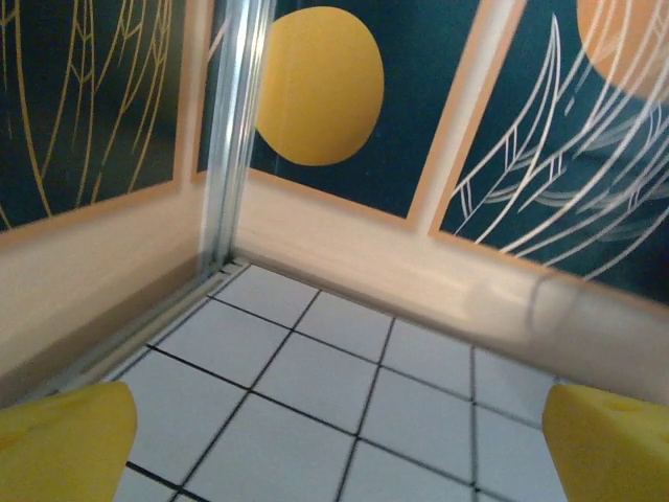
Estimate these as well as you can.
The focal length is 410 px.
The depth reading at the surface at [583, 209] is 44.6cm.
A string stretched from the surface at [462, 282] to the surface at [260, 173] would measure 29.3cm.
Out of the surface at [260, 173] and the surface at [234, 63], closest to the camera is the surface at [234, 63].
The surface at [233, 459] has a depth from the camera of 29.8cm.
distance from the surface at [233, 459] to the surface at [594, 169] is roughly 44.0cm
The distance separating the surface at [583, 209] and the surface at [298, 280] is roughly 34.5cm.
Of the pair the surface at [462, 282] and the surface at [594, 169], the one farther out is the surface at [462, 282].
